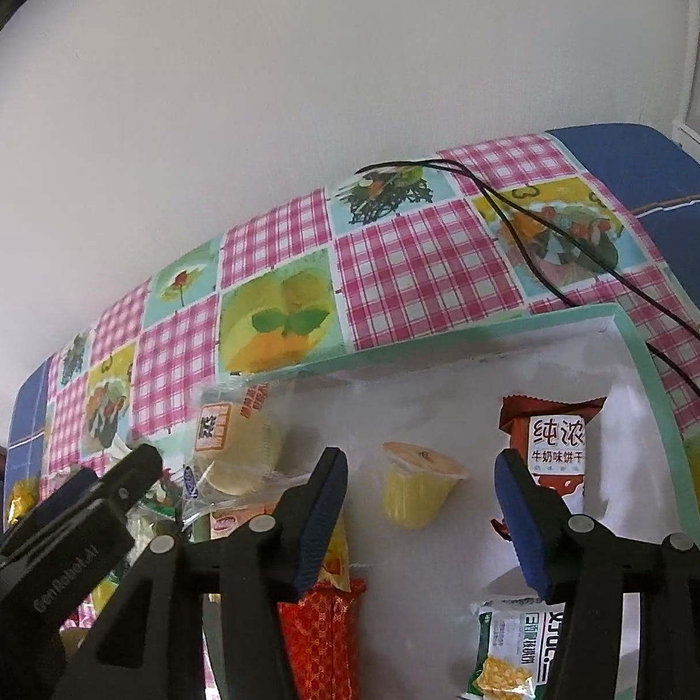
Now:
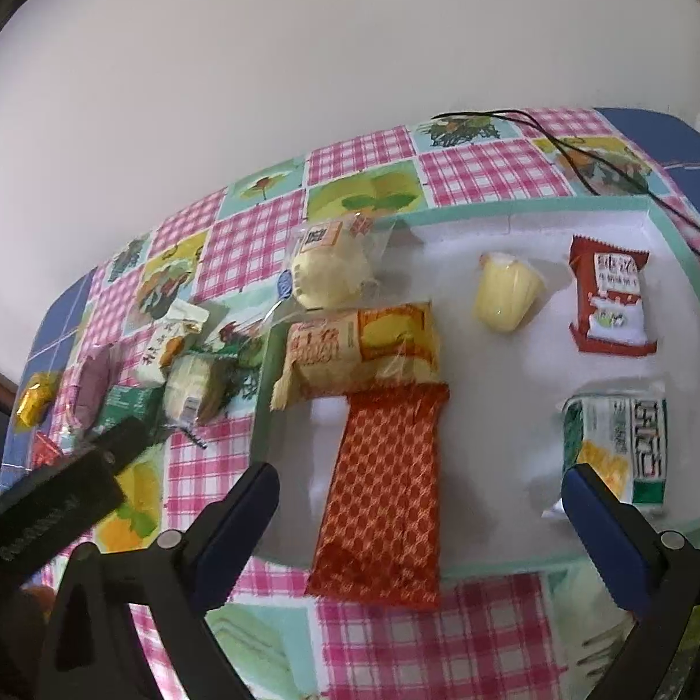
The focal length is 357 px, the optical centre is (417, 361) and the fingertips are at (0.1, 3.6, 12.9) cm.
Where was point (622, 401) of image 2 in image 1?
[535, 616]
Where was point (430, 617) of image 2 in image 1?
out of view
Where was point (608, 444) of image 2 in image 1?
[513, 657]
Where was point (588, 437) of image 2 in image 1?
[492, 652]
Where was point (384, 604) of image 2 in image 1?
out of view
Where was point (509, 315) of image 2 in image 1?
[419, 516]
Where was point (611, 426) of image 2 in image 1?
[519, 640]
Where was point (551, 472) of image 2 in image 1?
[467, 655]
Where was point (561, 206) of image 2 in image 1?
[495, 331]
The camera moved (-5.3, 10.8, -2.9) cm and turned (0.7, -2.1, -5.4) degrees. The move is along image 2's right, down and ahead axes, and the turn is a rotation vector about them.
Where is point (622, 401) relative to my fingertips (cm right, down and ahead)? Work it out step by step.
Same point in image 1: (535, 616)
Lens distortion: too large to triangulate
Depth by eye ≈ 15.8 cm
Right of the camera ≈ 10.3 cm
Down from the camera ≈ 2.0 cm
Offset = (right, down, depth) - fingertips = (10.3, 2.0, 15.8) - (0.1, 3.6, 12.9) = (10.2, -1.6, 2.9) cm
Between the fingers? no
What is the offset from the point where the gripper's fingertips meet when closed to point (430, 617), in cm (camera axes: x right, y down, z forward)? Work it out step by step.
Same point in image 1: out of view, so can't triangulate
Depth by eye ≈ 14.9 cm
Right of the camera ≈ 0.7 cm
Down from the camera ≈ 13.1 cm
Offset = (right, down, depth) - fingertips = (0.7, 13.1, 14.9) - (0.1, 3.6, 12.9) = (0.6, 9.5, 2.0) cm
Between the fingers? no
